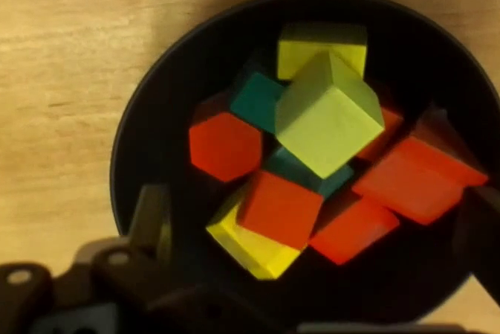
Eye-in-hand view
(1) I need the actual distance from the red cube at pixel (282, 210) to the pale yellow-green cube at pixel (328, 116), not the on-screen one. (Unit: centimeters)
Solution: Roughly 6.0 cm
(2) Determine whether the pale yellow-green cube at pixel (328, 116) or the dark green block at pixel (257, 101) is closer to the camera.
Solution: The pale yellow-green cube
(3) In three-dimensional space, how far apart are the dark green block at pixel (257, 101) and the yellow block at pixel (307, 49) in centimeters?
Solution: Roughly 3.2 cm
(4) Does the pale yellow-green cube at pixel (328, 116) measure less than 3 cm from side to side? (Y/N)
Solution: N
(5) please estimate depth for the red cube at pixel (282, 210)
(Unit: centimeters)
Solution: Roughly 25.5 cm
